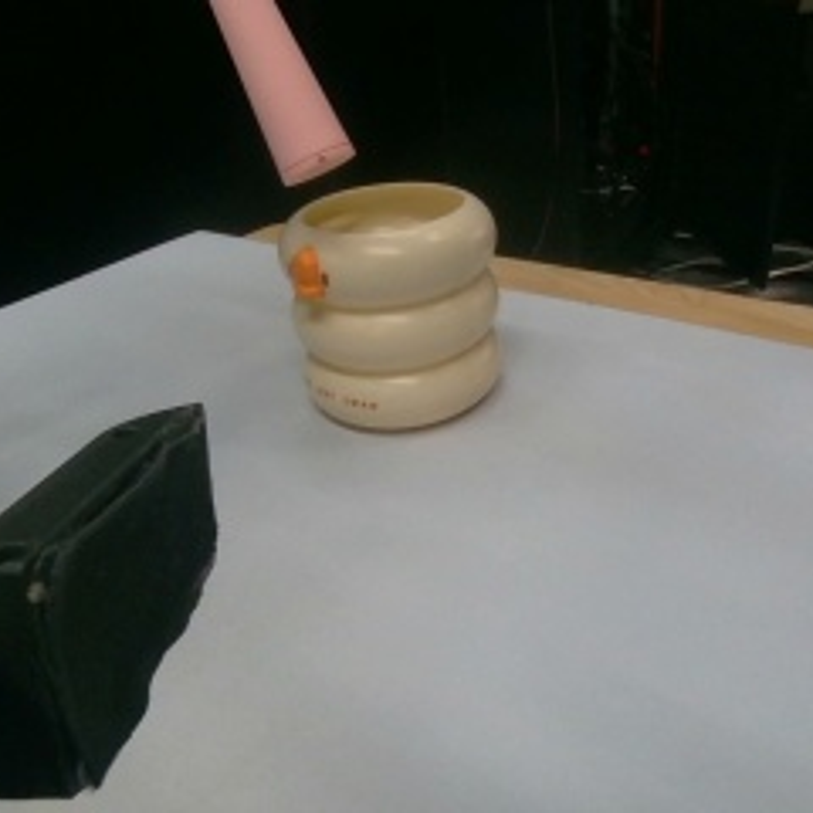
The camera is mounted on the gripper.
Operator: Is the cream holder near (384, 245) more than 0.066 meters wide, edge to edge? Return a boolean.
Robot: true
